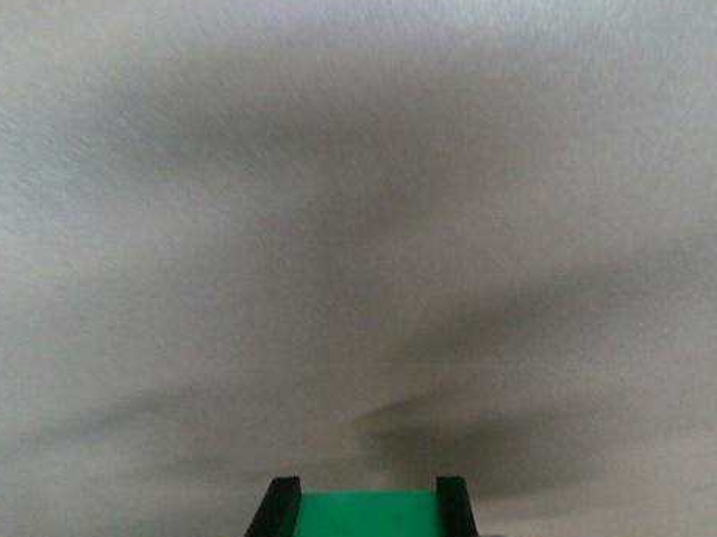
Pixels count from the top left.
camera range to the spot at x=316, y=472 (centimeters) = 18.7
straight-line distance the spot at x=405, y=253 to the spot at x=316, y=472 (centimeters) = 7.7
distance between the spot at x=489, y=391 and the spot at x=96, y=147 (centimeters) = 12.3
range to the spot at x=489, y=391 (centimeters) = 17.1
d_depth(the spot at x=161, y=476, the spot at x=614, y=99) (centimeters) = 5.5
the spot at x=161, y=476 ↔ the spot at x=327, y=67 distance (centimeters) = 13.5
